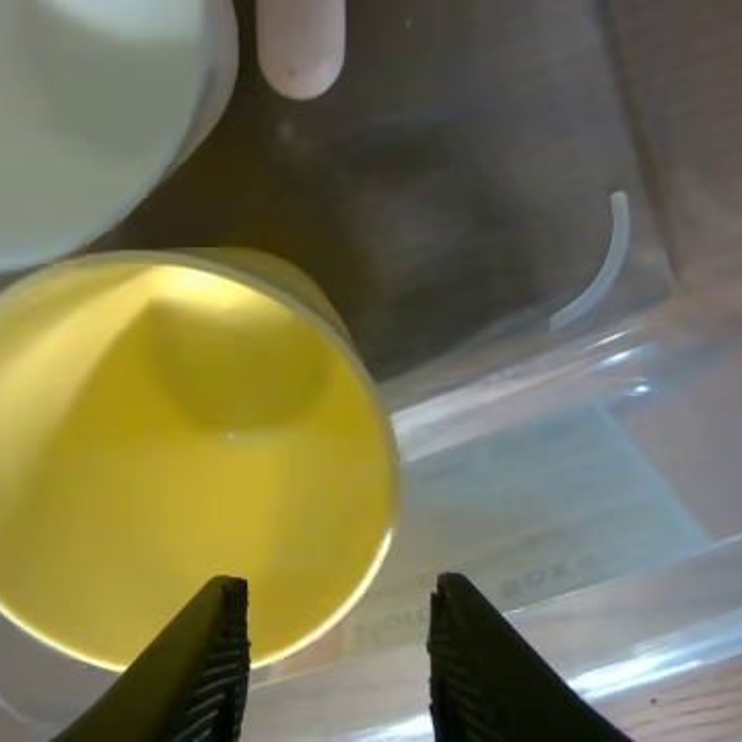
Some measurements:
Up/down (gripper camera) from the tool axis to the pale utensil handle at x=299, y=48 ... up
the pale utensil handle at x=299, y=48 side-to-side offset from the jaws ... left: 0.2 inches
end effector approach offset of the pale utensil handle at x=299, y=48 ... 4.4 inches
